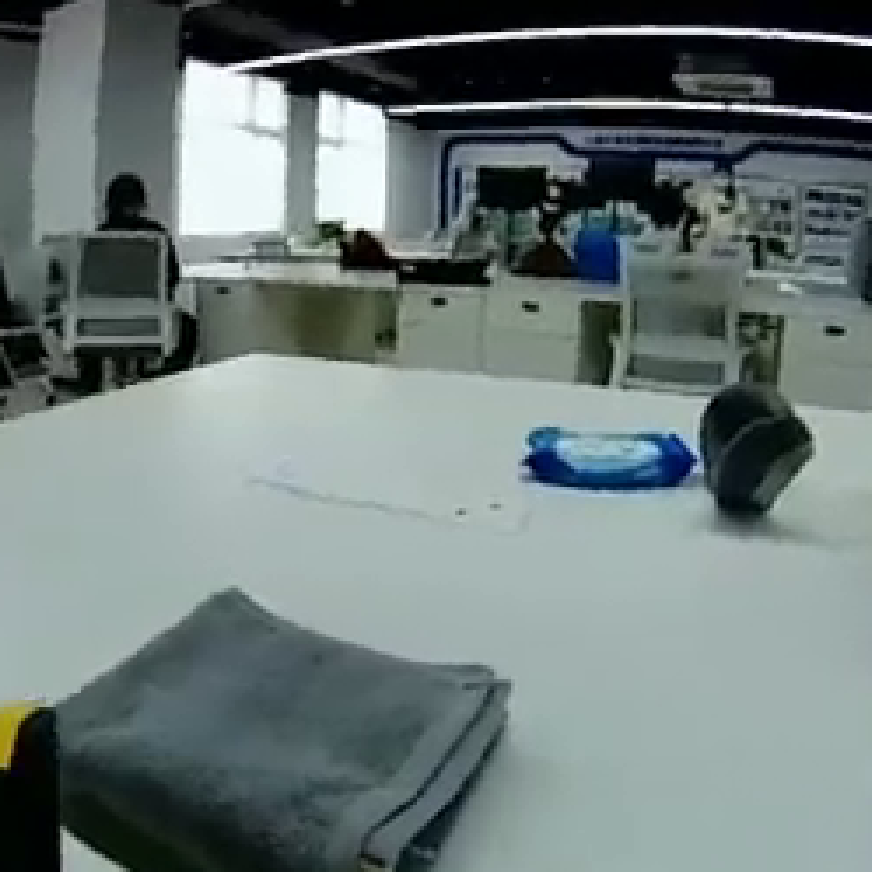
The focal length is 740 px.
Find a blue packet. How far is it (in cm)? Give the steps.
Location: (562, 457)
Opposite edges: (526, 457), (694, 463)
Span in pixels = √((694 - 526)² + (463 - 457)²) = 168 px
Physical span ≈ 17.6 cm
Depth = focal length × physical span / span in pixels = 740 × 17.6 / 168 = 77.5 cm
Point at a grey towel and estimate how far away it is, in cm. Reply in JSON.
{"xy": [264, 765], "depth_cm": 27.4}
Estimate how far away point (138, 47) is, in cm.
420.7
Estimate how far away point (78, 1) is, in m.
3.963
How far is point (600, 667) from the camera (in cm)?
41.9
